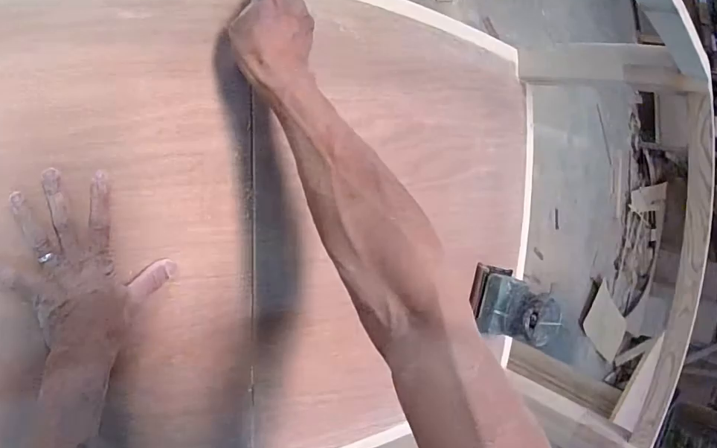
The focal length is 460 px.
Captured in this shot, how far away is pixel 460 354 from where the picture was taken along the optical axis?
24.6 centimetres

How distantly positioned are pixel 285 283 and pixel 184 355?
137 mm

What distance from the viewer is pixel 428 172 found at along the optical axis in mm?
605

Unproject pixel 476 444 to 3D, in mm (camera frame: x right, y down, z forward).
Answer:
(63, 99, 197)

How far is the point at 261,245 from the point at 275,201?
4.8 cm

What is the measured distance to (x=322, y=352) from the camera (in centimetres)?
53.9

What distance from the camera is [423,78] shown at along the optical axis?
59.4cm

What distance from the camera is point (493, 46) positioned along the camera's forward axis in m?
0.732

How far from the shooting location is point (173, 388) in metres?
0.417

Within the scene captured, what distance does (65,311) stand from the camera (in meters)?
0.302

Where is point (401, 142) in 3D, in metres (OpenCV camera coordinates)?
(0.056, -0.102, 0.564)

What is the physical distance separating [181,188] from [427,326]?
26.1 centimetres

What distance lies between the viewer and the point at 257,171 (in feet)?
1.504

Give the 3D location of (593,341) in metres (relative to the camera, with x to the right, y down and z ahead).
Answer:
(1.611, 0.646, 2.683)

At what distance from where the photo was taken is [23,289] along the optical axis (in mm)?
297
